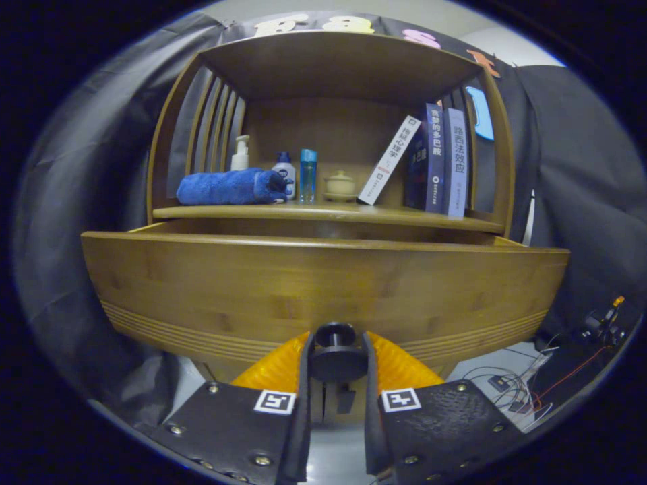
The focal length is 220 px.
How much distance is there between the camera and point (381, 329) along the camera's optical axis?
15.4 centimetres

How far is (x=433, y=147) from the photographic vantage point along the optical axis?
13.55 inches

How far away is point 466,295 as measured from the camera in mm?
148

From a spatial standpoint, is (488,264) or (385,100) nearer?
(488,264)

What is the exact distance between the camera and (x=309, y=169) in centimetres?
42.3

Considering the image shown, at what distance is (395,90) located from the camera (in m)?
0.427

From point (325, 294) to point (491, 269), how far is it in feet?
0.451

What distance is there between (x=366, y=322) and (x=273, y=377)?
0.088 m

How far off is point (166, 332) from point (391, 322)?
204 millimetres

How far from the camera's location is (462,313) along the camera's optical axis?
15.3 cm

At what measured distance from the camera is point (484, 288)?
0.484 feet

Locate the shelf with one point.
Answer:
(335, 213)

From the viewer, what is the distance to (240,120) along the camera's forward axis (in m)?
0.463

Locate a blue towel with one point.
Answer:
(232, 187)

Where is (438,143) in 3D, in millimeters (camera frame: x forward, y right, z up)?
(340, 213, 222)

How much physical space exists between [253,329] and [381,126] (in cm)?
58.3

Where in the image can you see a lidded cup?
(340, 184)

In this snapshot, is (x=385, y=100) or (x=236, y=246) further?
(x=385, y=100)

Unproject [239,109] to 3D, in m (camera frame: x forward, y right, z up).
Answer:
(0.456, -0.232, 0.409)

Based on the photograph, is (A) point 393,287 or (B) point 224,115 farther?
(B) point 224,115
